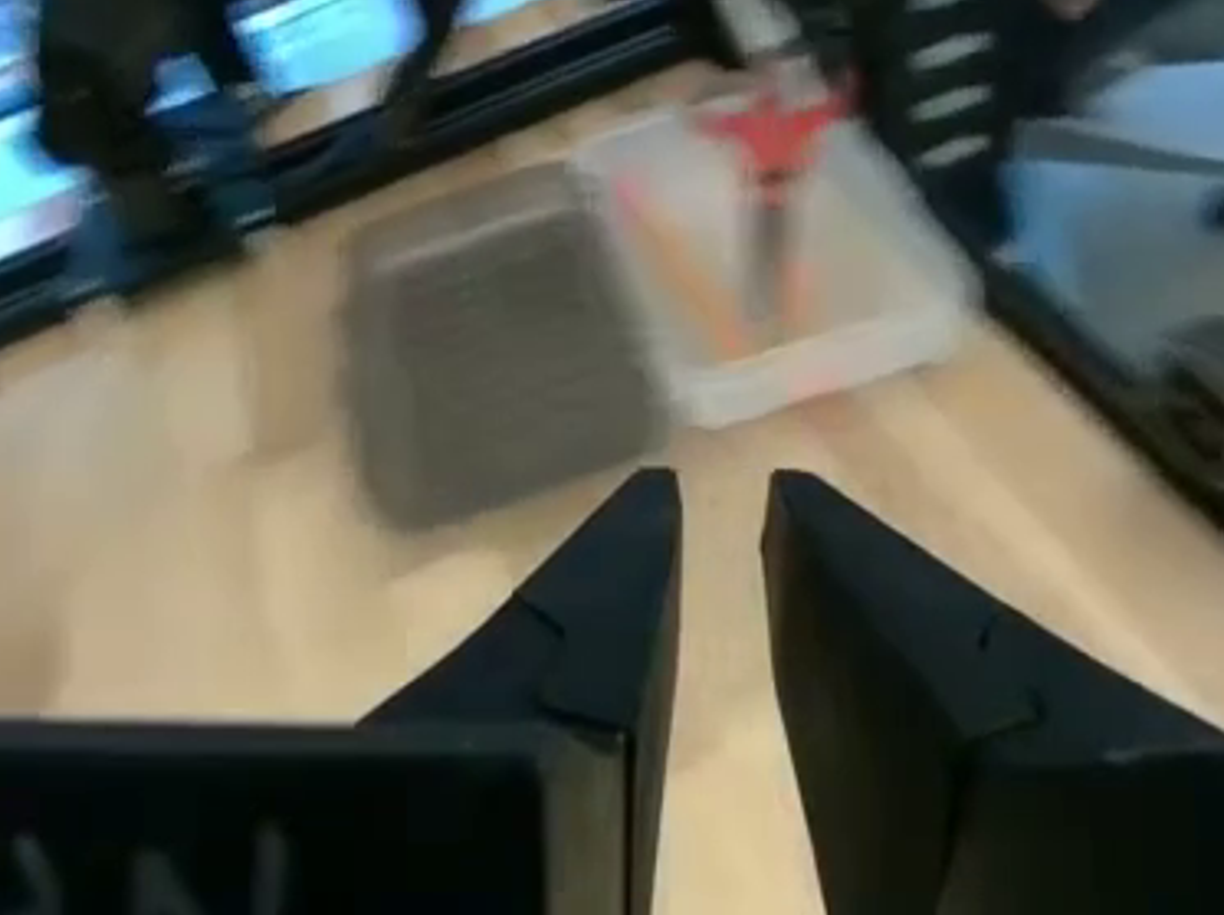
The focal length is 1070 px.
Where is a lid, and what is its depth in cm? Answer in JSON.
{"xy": [503, 345], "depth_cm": 52.7}
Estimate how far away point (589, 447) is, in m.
0.460
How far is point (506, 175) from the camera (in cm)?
62.2
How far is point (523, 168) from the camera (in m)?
0.623
